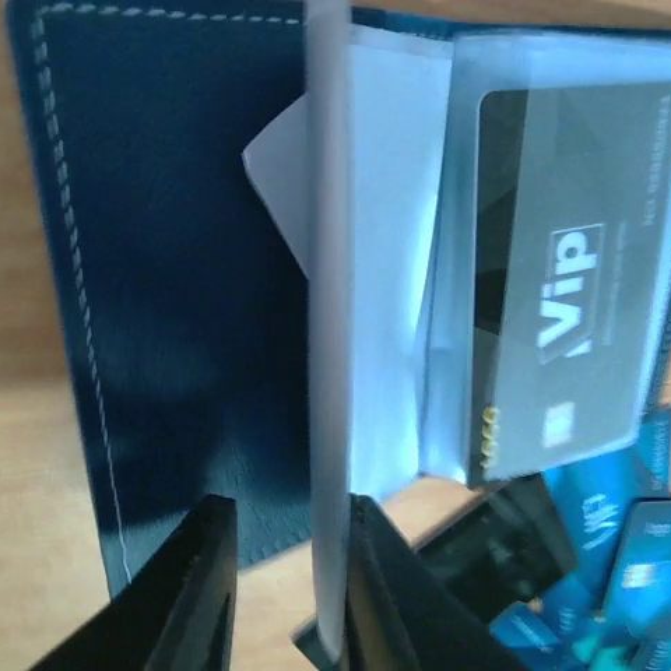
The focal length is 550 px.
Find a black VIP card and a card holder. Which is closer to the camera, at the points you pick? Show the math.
Black VIP card: at (575, 161), depth ≈ 10.9 cm
Card holder: at (146, 97), depth ≈ 8.8 cm
Depths: 8.8 < 10.9
Closer to the camera: card holder
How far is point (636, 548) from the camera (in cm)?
18.0
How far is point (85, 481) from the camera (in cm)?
11.5
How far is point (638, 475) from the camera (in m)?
0.173
